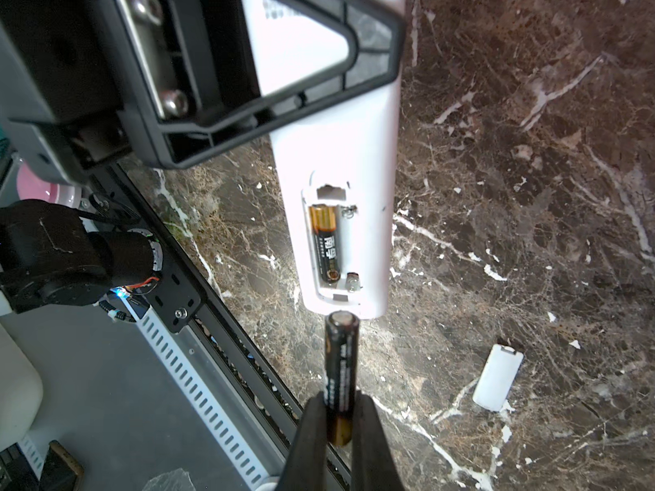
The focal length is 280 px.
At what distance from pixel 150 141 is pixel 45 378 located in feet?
1.97

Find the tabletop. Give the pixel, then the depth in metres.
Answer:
[562, 192], 0.229 metres

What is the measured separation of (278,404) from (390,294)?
0.610 feet

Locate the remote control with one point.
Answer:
(371, 161)

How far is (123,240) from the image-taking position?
12.83 inches

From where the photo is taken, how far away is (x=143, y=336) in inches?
15.30

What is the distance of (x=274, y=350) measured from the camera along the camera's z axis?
0.33 metres

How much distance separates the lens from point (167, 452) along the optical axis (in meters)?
0.38

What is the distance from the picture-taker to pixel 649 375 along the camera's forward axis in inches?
8.41

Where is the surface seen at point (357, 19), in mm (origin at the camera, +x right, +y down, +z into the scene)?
(8, -57, 75)

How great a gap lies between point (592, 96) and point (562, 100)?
2.0cm

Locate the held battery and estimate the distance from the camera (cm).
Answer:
[340,357], 7.8 cm

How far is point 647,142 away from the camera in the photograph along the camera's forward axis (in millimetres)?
210

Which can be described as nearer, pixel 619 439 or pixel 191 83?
pixel 191 83

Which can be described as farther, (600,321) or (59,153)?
(600,321)

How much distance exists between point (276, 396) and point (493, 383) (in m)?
0.23

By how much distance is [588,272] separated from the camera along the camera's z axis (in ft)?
0.74

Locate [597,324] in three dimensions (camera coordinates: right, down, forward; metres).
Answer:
(0.230, 0.063, 0.224)

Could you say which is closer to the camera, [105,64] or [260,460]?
[105,64]

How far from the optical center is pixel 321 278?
0.14m
